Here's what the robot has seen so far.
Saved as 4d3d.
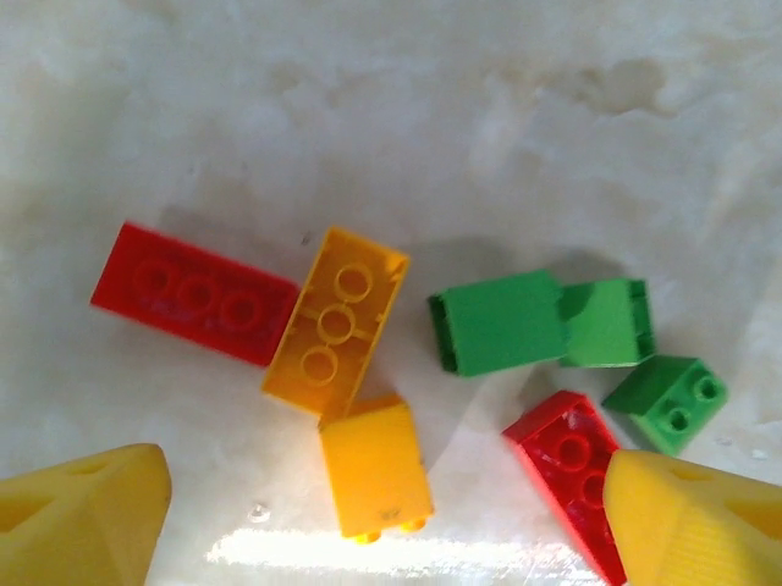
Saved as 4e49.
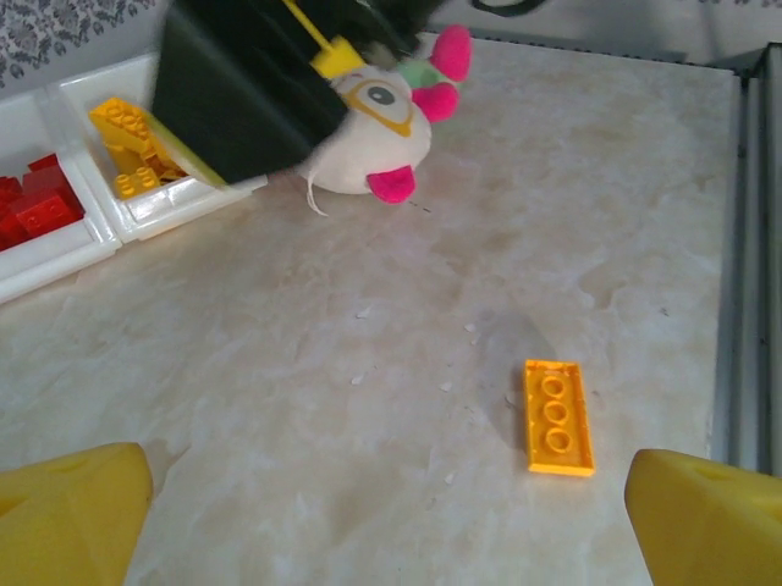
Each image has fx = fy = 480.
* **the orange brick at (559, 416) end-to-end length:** 6 cm
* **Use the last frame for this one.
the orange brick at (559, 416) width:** 3 cm
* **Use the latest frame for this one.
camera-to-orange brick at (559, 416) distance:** 26 cm
